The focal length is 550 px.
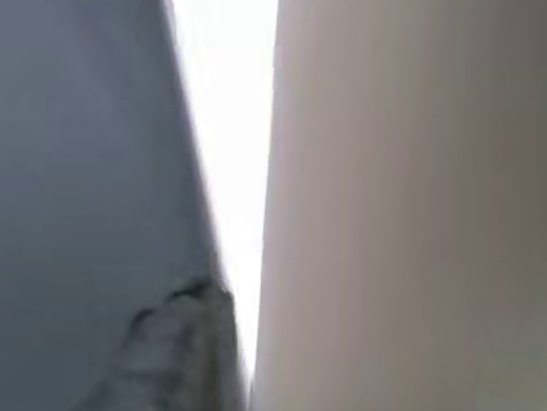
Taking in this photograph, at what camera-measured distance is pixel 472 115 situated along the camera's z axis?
1.81 inches

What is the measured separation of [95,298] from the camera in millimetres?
198

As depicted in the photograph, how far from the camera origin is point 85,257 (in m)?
0.212

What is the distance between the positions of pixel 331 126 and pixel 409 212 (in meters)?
0.011

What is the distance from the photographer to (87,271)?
0.679 feet

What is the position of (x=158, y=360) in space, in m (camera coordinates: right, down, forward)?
(-0.014, 0.020, 0.070)

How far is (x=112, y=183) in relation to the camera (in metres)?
0.243

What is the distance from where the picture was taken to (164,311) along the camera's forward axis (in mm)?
83

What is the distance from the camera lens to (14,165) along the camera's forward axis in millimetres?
247

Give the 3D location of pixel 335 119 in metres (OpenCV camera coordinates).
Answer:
(0.006, -0.008, 0.050)

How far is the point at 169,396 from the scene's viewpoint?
2.54 inches

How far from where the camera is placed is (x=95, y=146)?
0.258 metres

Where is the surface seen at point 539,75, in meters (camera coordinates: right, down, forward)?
(0.022, -0.011, 0.045)

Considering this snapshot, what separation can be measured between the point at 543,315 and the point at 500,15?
1.09 inches
